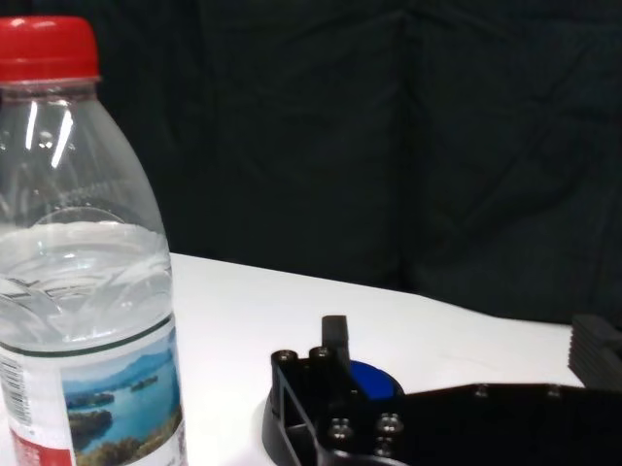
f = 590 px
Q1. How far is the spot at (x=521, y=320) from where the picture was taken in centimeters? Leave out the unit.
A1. 51

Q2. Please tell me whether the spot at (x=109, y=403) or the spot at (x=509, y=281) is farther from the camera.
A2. spot at (x=509, y=281)

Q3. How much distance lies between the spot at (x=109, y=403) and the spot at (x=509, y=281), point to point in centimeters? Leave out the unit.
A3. 39

